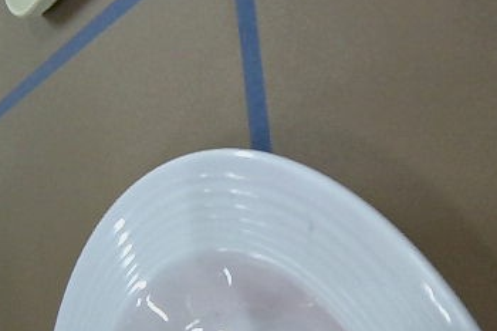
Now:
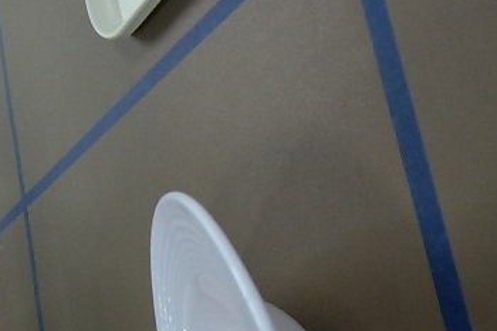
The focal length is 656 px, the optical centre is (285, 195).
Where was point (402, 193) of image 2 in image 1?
hidden
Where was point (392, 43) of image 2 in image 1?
[258, 58]
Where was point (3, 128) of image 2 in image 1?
out of view
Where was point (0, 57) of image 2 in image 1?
out of view
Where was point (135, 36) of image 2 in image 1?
[45, 17]
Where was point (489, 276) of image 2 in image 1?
hidden
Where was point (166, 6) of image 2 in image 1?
out of view
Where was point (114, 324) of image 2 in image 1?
out of view
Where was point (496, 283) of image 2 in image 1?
hidden
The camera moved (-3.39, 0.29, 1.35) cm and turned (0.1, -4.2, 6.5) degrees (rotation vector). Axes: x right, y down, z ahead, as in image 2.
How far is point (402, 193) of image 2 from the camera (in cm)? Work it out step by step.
Match in image 1: hidden, so can't triangulate
Depth by eye ≈ 21.9 cm
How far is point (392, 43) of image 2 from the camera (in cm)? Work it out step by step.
Match in image 1: (258, 58)
Lens distortion: small
Corrected for the turn = (258, 58) rotated by (-0.1, 4.2, -6.5) degrees = (291, 61)
Disparity in x = 291 - 392 = -101 px
Pixels from centre = 291 - 285 = 6 px
Depth = (focal length × move right - pixels from centre × move ahead) / disparity = (656 × (-3.39) - 6 × 1.35) / (-101) = (-2223.84 - 8.1) / (-101) = -2231.94 / (-101) = 22.1 cm
